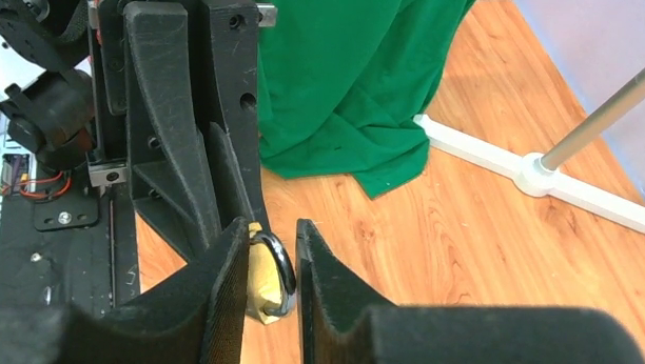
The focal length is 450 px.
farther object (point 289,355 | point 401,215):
point 401,215
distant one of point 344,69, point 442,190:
point 442,190
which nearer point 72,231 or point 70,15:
point 70,15
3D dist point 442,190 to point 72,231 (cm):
46.6
